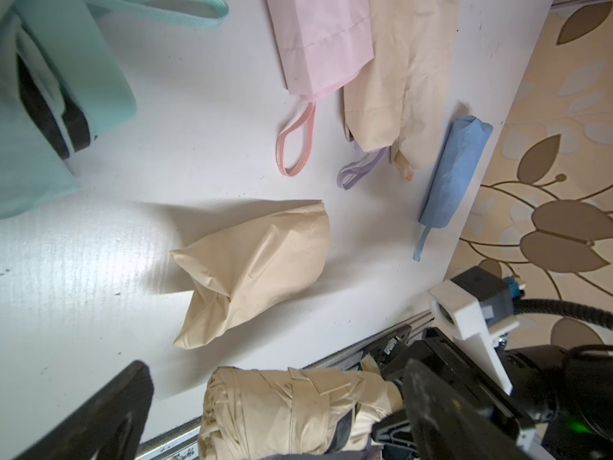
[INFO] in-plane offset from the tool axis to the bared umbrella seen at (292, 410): 1.1 cm to the right, 10.5 cm down
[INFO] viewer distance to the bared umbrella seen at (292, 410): 18.5 cm
